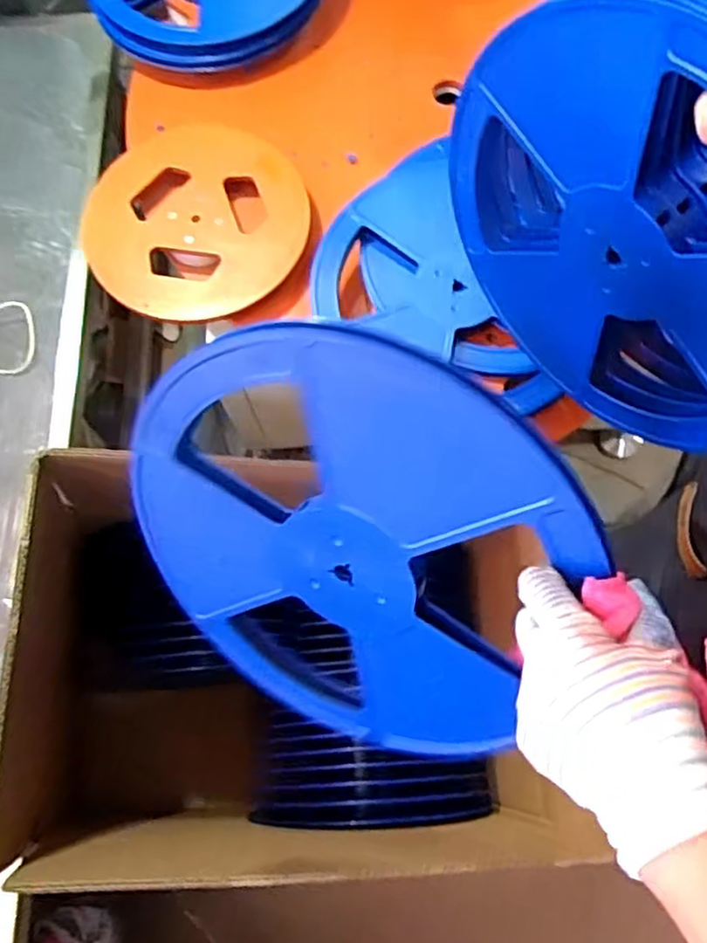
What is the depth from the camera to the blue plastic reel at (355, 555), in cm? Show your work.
Edge pixels: (182, 359), (579, 583)
Actual size across the view ~ 29.4 cm
Size in pixels = sqrt((579 - 182)**2 + (583 - 359)**2) = 456 px
Focal length ~ 690 px
Distance from the camera = focal length * actual size / size in pixels = 690 * 29.4 / 456 = 44.5 cm
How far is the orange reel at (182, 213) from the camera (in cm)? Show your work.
Edge pixels: (79, 229), (311, 229)
Actual size across the view ~ 28.4 cm
Size in pixels = 311 - 79 = 232 px
Distance from the camera = focal length * actual size / size in pixels = 690 * 28.4 / 232 = 84.5 cm
